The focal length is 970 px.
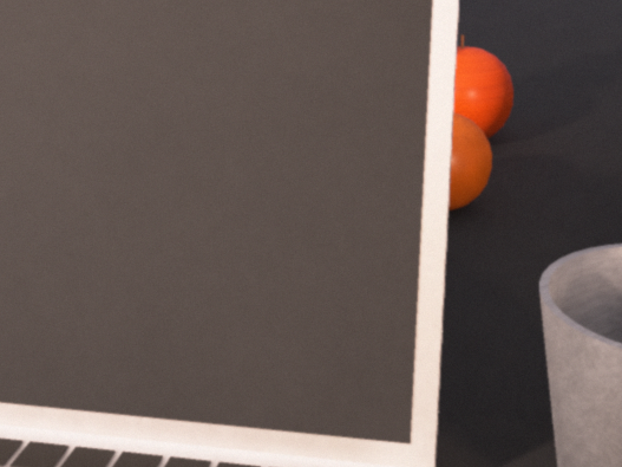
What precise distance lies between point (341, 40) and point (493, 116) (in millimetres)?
404

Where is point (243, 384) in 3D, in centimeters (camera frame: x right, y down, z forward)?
(-2.5, 5.7, 37.0)

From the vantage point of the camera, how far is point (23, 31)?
0.378 metres

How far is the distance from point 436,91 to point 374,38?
2.9 cm

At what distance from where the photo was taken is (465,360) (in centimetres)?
45.6

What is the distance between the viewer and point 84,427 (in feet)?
1.264

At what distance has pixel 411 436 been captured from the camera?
35.9 centimetres

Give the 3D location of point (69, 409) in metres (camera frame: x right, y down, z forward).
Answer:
(-0.095, 0.069, 0.386)

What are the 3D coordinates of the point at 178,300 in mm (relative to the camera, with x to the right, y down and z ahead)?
(-50, 26, 373)

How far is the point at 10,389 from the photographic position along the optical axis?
39.0cm

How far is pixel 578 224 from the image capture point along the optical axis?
61.0 cm

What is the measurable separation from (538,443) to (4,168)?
0.239 metres

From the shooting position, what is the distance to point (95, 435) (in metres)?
0.384

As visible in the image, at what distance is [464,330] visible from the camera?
1.585ft

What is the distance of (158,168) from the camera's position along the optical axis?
37.1 centimetres

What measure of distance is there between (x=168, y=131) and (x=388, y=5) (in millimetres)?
95
